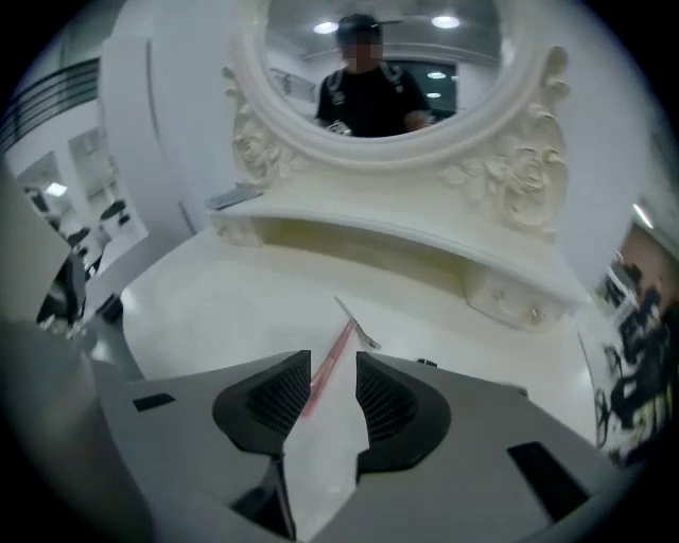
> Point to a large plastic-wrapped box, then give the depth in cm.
This photo doesn't show any large plastic-wrapped box.
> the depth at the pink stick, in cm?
15.4 cm
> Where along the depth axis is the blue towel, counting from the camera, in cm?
I'd need a view that shows the blue towel, and this one doesn't.
